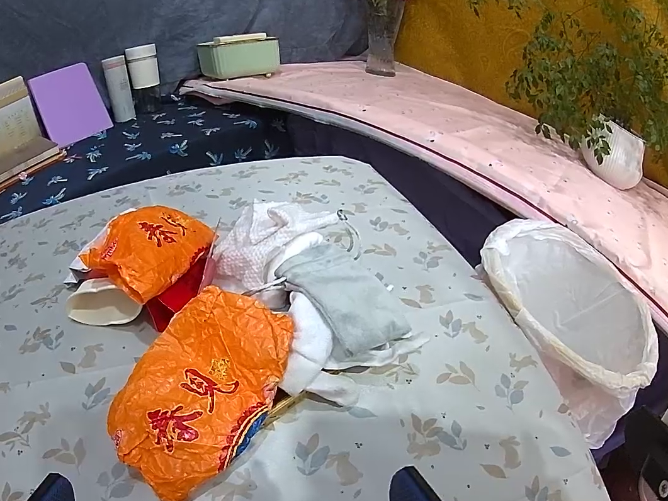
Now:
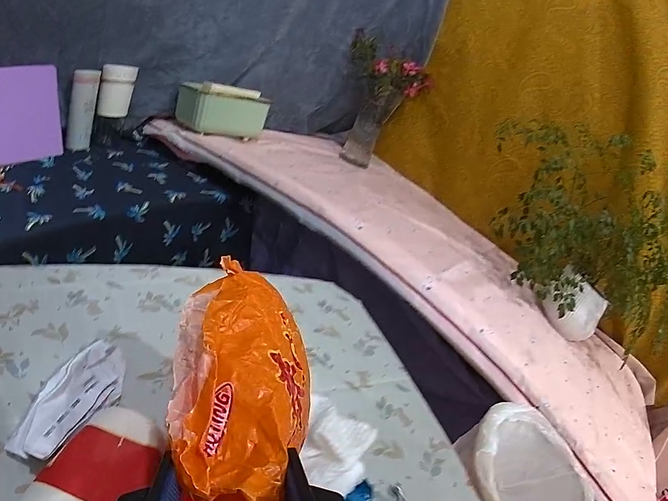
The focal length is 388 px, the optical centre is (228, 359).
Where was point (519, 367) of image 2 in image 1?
[537, 192]
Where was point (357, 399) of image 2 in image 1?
[351, 219]
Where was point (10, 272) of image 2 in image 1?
[73, 201]
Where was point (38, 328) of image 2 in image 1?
[95, 223]
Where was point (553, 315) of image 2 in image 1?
[593, 164]
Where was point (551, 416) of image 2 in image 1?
[582, 232]
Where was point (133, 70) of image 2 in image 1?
[151, 46]
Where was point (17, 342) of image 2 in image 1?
[79, 233]
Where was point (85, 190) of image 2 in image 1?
[134, 145]
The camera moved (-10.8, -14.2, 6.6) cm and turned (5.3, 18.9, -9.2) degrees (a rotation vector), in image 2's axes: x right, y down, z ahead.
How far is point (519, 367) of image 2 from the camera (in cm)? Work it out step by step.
Match in image 1: (537, 192)
Lens distortion: too large to triangulate
Depth ≈ 43.5 cm
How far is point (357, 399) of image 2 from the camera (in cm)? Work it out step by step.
Match in image 1: (351, 219)
Lens distortion: too large to triangulate
Depth ≈ 36.3 cm
